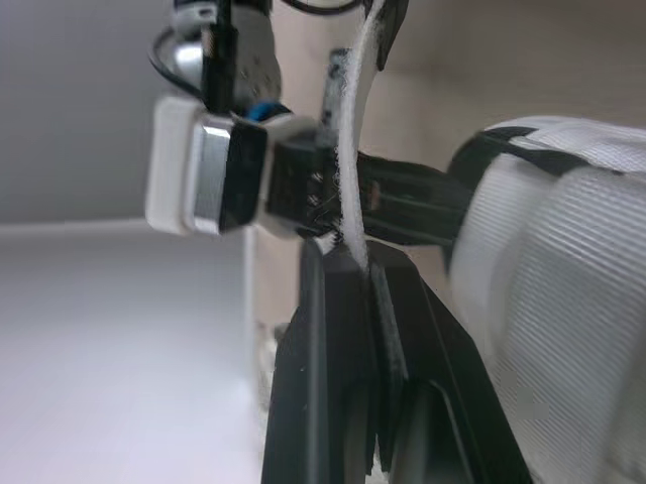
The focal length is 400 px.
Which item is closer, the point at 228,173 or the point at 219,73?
the point at 228,173

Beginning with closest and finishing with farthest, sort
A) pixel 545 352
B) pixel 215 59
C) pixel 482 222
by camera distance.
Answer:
pixel 545 352 → pixel 482 222 → pixel 215 59

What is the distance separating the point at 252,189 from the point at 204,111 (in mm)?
32

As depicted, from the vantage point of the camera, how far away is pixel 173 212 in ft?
0.439

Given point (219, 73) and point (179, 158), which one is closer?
point (179, 158)

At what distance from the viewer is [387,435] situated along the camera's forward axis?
62 millimetres

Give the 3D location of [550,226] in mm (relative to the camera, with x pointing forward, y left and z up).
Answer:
(85, -49, 3)

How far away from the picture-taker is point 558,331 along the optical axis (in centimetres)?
8.0

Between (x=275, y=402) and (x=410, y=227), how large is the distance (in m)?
0.098

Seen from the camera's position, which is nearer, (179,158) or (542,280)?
(542,280)

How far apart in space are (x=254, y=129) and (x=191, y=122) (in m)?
0.023

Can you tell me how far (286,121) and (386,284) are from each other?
0.376 feet

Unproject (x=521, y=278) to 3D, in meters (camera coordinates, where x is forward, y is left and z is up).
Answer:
(0.092, -0.046, -0.009)

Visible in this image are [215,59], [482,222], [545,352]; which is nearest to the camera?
[545,352]

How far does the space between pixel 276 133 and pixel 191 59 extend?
115mm

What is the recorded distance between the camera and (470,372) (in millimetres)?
59

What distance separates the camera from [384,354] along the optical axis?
6.2cm

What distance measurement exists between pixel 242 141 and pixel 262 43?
13.6 cm

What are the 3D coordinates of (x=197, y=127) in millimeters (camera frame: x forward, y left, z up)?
(129, 41, 37)

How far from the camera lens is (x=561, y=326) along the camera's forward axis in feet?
0.260

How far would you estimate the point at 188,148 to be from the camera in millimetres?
130

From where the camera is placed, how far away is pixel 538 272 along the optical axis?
8.6 cm

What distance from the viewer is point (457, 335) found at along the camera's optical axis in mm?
63
